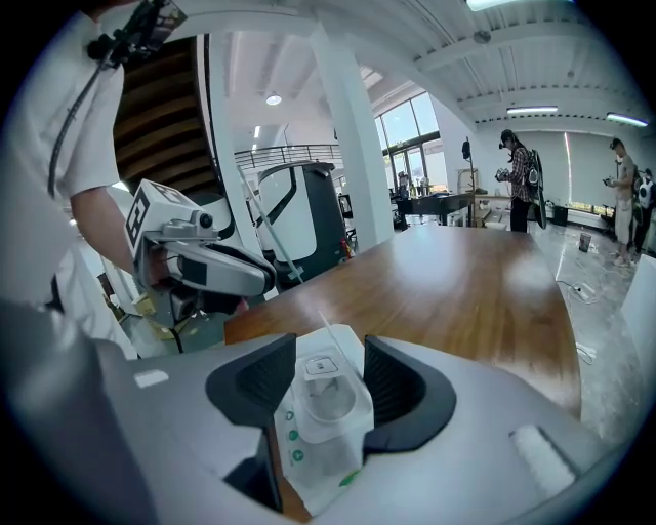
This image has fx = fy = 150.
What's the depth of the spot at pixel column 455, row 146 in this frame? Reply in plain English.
The estimated depth of the spot at pixel column 455, row 146 from the camera is 3.43 m.

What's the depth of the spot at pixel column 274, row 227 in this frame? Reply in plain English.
The estimated depth of the spot at pixel column 274, row 227 from the camera is 1.26 m.

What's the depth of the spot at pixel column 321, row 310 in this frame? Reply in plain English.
The estimated depth of the spot at pixel column 321, row 310 from the camera is 0.32 m.

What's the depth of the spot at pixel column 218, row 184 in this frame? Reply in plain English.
The estimated depth of the spot at pixel column 218, row 184 from the camera is 1.90 m.

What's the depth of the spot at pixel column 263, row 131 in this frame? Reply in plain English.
The estimated depth of the spot at pixel column 263, row 131 from the camera is 4.89 m.

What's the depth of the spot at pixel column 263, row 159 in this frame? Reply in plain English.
The estimated depth of the spot at pixel column 263, row 159 from the camera is 5.24 m.

